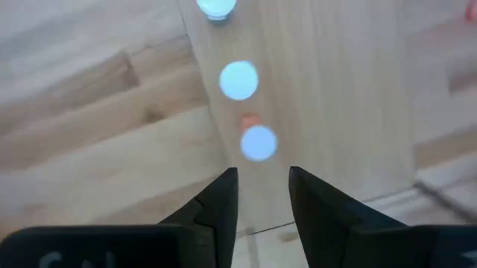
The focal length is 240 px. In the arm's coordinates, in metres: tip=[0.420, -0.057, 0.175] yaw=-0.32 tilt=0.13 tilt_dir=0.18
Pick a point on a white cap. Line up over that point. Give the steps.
White cap: pixel (258, 144)
Going straight down, the gripper lands at: (245, 138)
Error right in the image ~ 0.009 m
Error up in the image ~ -0.004 m
Image right, in the arm's axes = (cos(yaw), sin(yaw)) = (cos(-0.32), sin(-0.32)) = (0.949, -0.315)
Image up, in the arm's axes = (-sin(yaw), cos(yaw)) = (0.315, 0.949)
Move = error right * image right + error up * image up = 0.009 * (0.949, -0.315) + (-0.004) * (0.315, 0.949) = (0.007, -0.007) m
Target = tip + move = (0.420, -0.057) + (0.007, -0.007) = (0.427, -0.064) m
Length of the move = sqrt(0.007**2 + (-0.007)**2) = 0.010 m
Already lined up (within 0.02 m)? 0.010 < 0.02, so yes
